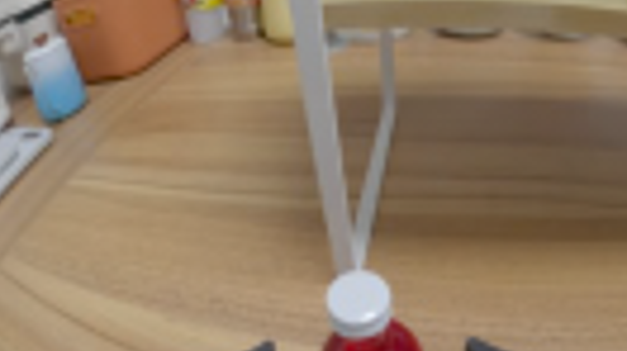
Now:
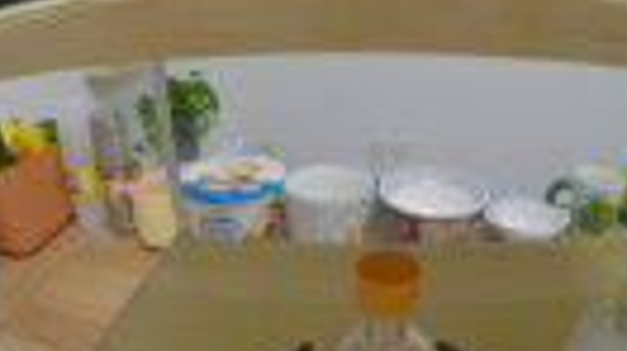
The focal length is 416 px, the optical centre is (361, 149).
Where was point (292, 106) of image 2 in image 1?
out of view
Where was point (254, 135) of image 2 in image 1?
hidden
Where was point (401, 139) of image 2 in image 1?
hidden
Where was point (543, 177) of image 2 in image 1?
hidden
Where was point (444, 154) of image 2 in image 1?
hidden
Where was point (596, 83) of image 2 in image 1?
out of view
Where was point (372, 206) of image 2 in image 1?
out of view
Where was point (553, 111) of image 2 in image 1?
out of view
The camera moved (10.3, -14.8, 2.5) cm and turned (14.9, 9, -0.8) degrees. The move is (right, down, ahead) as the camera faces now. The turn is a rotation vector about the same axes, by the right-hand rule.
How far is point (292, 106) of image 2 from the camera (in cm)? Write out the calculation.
In image 1: out of view, so can't triangulate
Depth by eye ~ 195.7 cm
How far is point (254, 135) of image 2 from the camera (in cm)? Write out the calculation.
In image 1: hidden, so can't triangulate
Depth by eye ~ 200.9 cm
